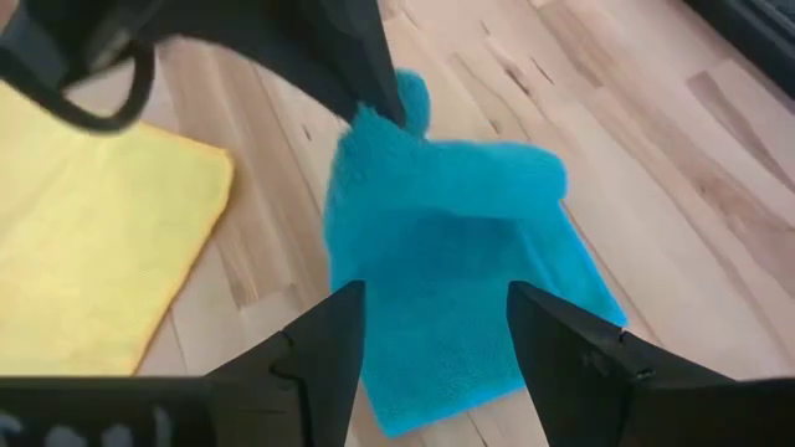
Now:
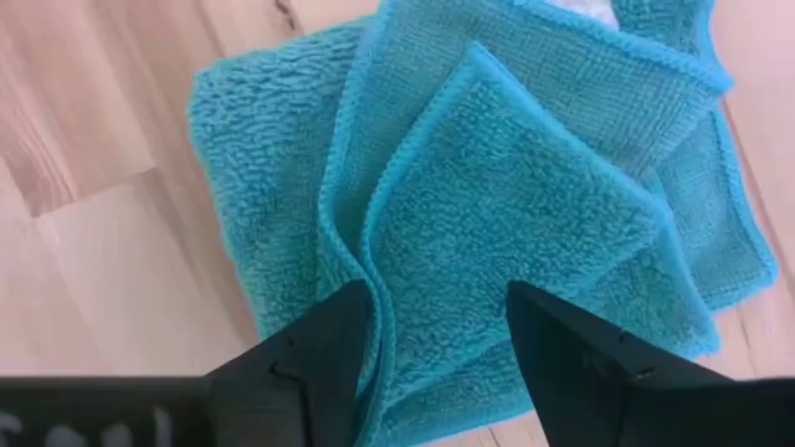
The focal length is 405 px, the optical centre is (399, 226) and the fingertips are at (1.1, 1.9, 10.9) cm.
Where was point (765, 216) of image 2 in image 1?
[616, 284]
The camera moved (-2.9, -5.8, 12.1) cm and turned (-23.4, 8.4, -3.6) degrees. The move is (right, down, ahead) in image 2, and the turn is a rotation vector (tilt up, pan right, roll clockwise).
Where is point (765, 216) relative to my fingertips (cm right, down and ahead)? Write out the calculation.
Same point in image 1: (616, 284)
Lens distortion: small
With the camera's turn undone = (616, 284) rotated by (23.4, -8.4, 3.6) degrees = (549, 128)
Shift in x = 549 − 765 = -216 px
Pixels from centre = 549 − 399 = 150 px
Depth = (focal length × move right − pixels from centre × move ahead) ÷ shift = (405 × (-2.9) − 150 × 12.1) ÷ (-216) = (-1174.5 − 1815) ÷ (-216) = -2989.5 ÷ (-216) = 13.8 cm
Right of the camera ≈ 12.7 cm
Down from the camera ≈ -0.3 cm
Offset = (right, down, depth) − fingertips = (12.7, -0.3, 13.8) − (1.1, 1.9, 10.9) = (11.6, -2.2, 2.9) cm
Is that point where the fingertips would close? no
